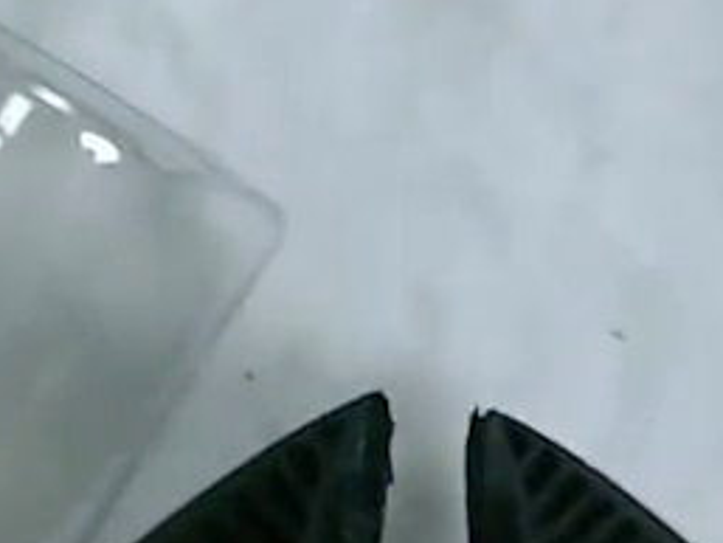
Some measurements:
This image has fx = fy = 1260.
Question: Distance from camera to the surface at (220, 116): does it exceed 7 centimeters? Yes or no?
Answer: Yes.

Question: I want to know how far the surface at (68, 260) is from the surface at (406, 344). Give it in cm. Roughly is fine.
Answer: 4 centimeters.

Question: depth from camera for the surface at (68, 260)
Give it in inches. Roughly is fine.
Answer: 6 inches.

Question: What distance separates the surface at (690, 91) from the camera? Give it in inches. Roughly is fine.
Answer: 6 inches.

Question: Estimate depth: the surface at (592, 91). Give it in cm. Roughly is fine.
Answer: 16 centimeters.

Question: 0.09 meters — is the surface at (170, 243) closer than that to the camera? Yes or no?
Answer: No.

